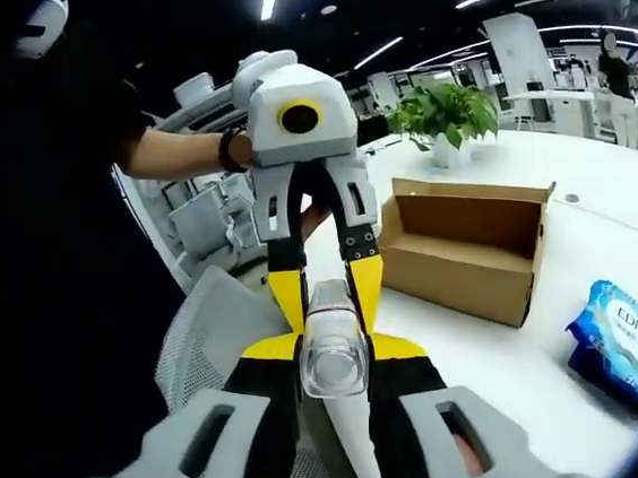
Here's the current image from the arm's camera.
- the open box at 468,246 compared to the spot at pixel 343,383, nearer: the spot at pixel 343,383
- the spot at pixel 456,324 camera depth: 24.8 cm
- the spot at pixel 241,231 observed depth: 244.6 cm
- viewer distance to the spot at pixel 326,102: 12.1 cm
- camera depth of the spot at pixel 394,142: 140.9 cm
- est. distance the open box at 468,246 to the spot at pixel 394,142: 126.1 cm
